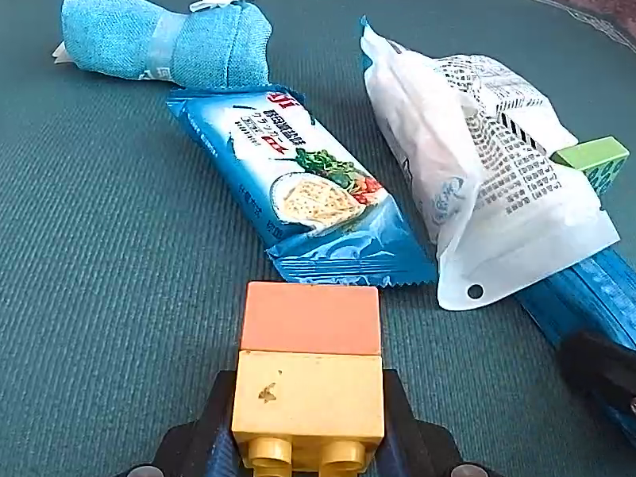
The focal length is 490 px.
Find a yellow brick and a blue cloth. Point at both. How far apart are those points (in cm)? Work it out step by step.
Yellow brick: at (306, 413), depth ≈ 9.6 cm
Blue cloth: at (129, 37), depth ≈ 19.9 cm
Difference across the image ≈ 15.7 cm
Depth difference = 19.9 - 9.6 = 10.3 cm
Straight-line distance = sqrt(difference across the image^2 + depth difference^2) = sqrt(15.7^2 + 10.3^2) = 18.8 cm
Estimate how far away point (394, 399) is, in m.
0.104
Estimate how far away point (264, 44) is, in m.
0.206
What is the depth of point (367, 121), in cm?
22.8
